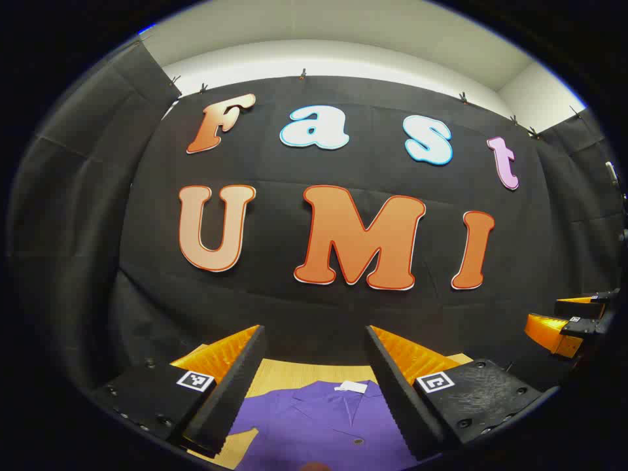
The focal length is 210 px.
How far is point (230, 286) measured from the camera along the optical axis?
648mm

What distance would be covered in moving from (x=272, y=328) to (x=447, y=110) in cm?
127.8

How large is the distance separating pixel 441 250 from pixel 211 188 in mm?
835

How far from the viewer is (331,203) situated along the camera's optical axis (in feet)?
2.049

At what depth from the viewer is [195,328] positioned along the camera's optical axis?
65.5 centimetres

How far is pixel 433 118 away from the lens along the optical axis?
655mm

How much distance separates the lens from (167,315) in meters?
0.655

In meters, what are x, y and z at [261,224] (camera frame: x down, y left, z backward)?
(-0.039, 0.165, -0.649)

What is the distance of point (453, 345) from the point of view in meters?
0.554

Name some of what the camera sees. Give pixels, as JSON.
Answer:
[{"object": "purple shirt", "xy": [324, 418]}]

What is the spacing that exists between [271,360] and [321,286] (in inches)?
15.76

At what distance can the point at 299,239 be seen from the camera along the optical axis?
0.647m

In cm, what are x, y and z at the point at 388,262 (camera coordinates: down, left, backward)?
(9.2, -22.6, -59.8)

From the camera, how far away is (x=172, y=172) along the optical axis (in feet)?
2.295

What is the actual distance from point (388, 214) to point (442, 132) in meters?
0.508
